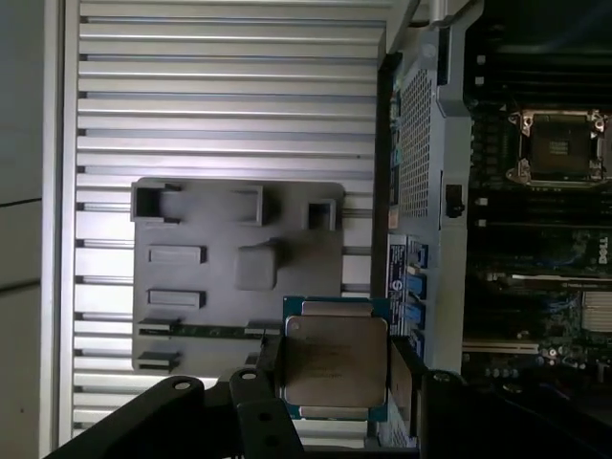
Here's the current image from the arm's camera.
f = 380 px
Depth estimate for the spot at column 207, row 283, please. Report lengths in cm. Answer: 39.6
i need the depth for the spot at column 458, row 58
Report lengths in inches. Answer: 9.4
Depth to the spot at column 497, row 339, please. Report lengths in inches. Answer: 14.5
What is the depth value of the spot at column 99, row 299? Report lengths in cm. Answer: 40.6
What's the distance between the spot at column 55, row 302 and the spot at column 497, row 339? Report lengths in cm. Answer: 46.4
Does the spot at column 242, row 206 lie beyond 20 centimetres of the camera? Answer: yes
